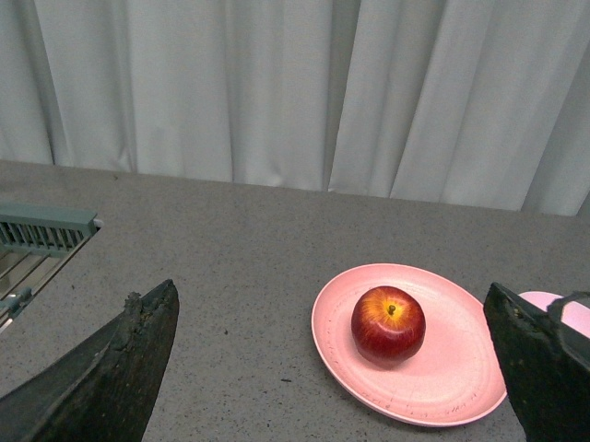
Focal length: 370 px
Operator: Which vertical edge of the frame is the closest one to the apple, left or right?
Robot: right
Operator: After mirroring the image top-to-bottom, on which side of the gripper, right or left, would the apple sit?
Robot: right
